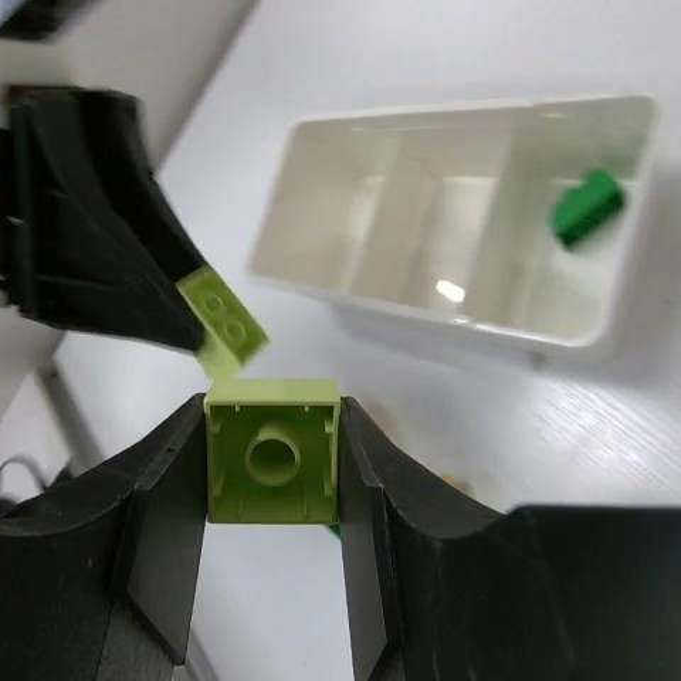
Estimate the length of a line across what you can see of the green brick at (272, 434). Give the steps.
Real size ≈ 3.4 cm
Edge pixels: (272, 380), (272, 522)
Size in the image = 522 - 380 = 142 px
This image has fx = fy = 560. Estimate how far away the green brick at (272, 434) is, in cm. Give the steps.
Depth = focal length * real size / size in the image = 560 * 3.4 / 142 = 13.4 cm
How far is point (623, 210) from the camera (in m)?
0.362
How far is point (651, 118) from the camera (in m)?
0.295
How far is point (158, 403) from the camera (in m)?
0.628
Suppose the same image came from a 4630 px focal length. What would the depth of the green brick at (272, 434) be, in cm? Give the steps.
Depth = focal length * real size / size in the image = 4630 * 3.4 / 142 = 110.9 cm
